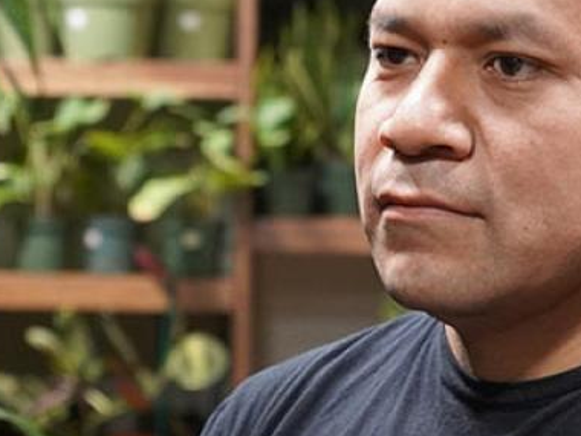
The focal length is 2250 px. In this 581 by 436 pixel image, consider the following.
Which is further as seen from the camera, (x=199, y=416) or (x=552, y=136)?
(x=199, y=416)

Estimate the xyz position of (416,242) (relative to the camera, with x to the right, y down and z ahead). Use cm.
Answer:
(7, 1, 125)

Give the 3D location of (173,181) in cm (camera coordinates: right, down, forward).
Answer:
(-22, -7, 433)

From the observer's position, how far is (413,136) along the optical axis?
124 centimetres

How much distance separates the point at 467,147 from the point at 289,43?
10.7 ft

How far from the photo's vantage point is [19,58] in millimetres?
4469

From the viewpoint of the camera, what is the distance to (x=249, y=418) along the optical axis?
146cm

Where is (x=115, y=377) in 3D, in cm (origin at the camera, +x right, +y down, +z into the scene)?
(-35, 32, 445)

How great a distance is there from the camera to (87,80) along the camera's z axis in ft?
14.3

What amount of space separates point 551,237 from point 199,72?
3154mm

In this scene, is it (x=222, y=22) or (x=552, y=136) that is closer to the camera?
(x=552, y=136)

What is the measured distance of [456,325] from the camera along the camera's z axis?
4.21 feet

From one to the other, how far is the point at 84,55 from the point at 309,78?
44 cm

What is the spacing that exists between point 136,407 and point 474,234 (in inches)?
127

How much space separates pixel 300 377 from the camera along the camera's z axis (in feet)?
4.83

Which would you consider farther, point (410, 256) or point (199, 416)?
point (199, 416)

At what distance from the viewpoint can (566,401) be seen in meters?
1.28

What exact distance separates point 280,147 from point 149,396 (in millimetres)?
553

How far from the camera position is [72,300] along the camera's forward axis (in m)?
4.32

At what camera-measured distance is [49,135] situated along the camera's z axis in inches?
174

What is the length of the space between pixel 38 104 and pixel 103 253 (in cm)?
37
